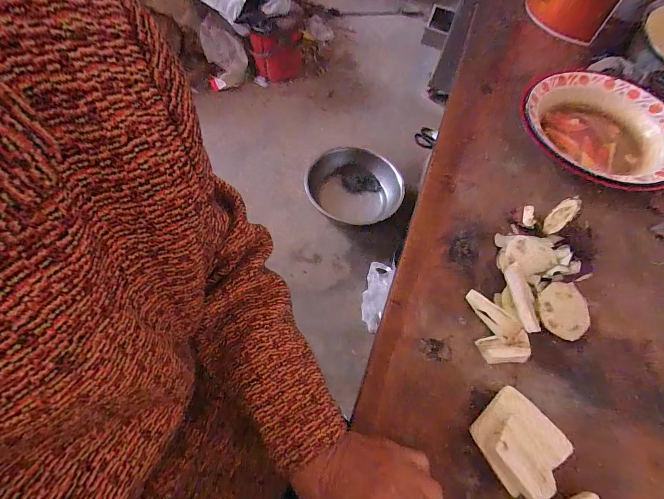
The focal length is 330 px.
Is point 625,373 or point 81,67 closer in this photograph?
point 81,67

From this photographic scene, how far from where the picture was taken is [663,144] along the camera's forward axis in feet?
1.51

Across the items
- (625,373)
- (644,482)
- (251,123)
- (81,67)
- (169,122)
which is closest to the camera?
(81,67)

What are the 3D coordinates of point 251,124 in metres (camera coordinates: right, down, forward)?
(-0.360, -0.558, 1.487)

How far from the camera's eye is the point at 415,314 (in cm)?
36.1

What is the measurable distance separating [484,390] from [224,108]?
1.49m

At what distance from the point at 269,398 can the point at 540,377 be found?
27.1 cm

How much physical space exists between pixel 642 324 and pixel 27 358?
1.718 feet

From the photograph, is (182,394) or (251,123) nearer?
(182,394)

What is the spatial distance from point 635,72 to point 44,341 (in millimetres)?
742

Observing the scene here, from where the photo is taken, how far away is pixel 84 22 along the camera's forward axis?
0.488ft

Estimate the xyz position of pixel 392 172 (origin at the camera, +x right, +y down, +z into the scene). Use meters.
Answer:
(0.204, -0.262, 1.131)

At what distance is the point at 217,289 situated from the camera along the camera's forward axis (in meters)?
0.29

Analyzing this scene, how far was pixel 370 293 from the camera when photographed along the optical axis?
951 millimetres

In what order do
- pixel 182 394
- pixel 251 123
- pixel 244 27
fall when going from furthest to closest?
pixel 251 123 → pixel 244 27 → pixel 182 394

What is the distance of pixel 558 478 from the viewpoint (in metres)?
0.29

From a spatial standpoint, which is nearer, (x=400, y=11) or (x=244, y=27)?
(x=244, y=27)

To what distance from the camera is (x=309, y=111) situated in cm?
143.1

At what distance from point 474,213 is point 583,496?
293 mm

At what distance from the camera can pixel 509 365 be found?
1.112 ft

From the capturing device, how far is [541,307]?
14.13 inches

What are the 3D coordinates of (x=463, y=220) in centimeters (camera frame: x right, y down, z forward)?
(16.7, -3.7, 42.2)

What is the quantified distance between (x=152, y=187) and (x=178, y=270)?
0.07 metres
